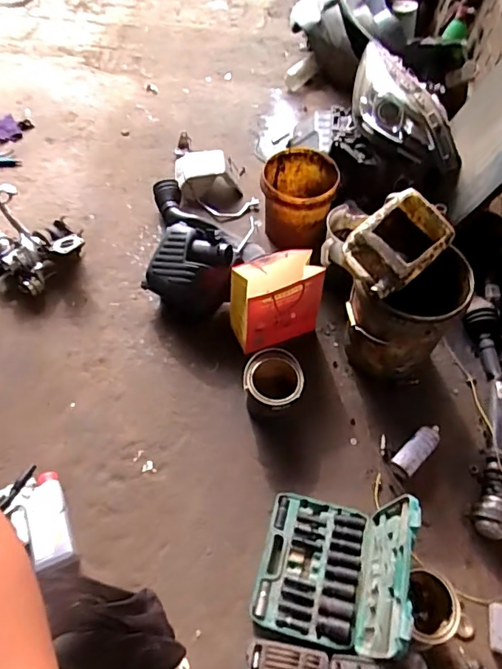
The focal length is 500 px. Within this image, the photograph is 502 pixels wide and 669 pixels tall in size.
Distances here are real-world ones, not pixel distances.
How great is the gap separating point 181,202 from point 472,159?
1038 millimetres

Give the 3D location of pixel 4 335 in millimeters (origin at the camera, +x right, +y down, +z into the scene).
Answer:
(-801, 4, 1628)

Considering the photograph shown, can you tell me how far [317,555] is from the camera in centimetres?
127.8

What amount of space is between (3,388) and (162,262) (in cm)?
61.6

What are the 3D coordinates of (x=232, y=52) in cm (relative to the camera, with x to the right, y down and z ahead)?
(-9.8, -146.6, 260.4)

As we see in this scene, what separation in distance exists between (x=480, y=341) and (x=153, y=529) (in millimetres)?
1143

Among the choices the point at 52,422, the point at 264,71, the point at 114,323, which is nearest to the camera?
the point at 52,422

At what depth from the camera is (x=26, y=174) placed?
6.708 ft

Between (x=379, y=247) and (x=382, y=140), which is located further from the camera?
(x=382, y=140)

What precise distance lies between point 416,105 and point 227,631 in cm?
161.9

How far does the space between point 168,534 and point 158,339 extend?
602 mm

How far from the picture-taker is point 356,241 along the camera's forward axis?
1.269 meters

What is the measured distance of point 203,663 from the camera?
3.831 feet

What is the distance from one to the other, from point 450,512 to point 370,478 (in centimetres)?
23.7

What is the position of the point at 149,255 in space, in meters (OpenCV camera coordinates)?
(-0.370, -0.290, 1.830)

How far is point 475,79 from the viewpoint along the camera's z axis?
205.5cm

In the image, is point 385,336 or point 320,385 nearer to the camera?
point 385,336

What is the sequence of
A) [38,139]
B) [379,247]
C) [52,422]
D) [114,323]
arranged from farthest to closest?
1. [38,139]
2. [114,323]
3. [52,422]
4. [379,247]

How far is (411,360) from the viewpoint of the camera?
1485mm

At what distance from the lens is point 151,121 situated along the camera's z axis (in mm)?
2239

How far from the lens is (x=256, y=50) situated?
2540 mm

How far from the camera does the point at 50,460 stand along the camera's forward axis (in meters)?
1.406

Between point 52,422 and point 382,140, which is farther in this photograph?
point 382,140
